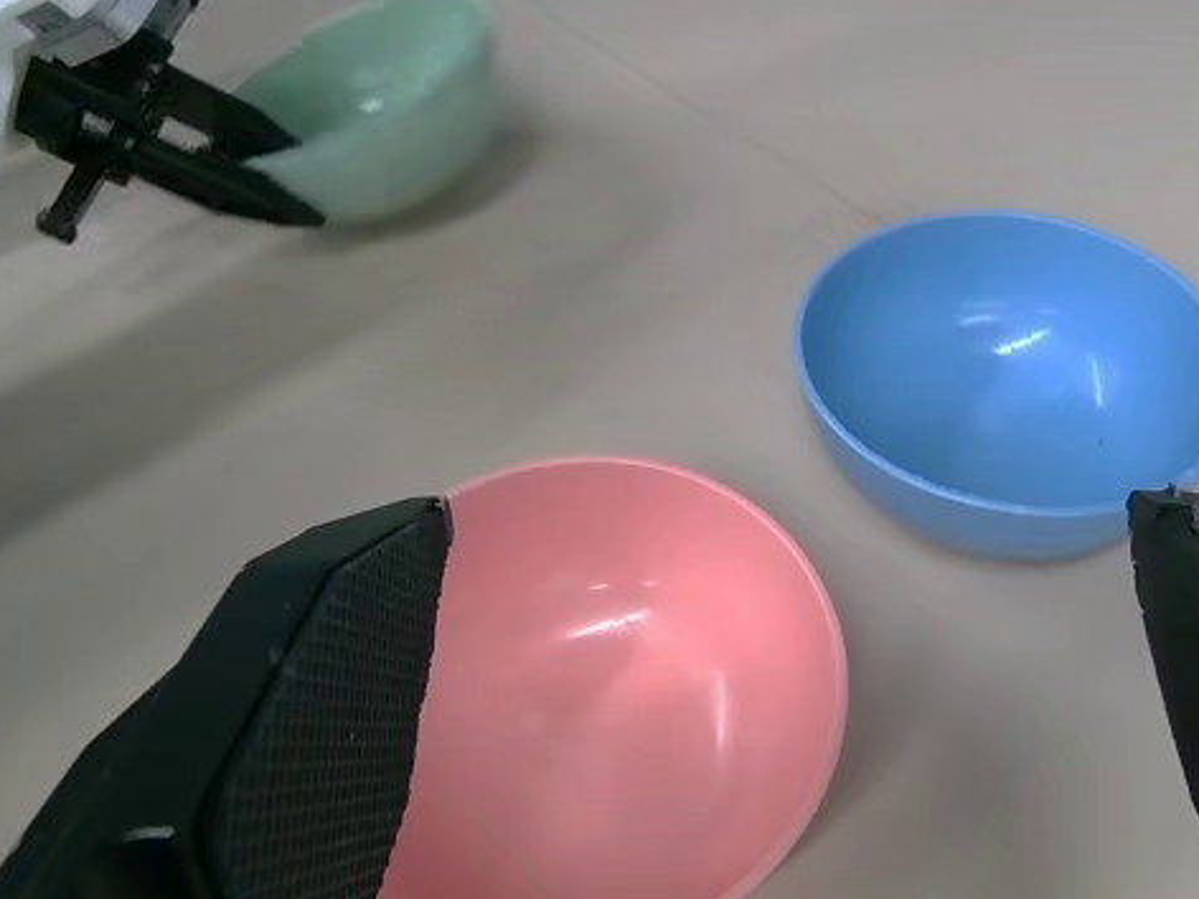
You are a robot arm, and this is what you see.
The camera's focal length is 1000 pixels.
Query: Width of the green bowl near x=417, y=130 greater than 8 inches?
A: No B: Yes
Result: A
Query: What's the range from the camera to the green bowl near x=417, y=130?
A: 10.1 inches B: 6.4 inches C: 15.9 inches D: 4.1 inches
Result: C
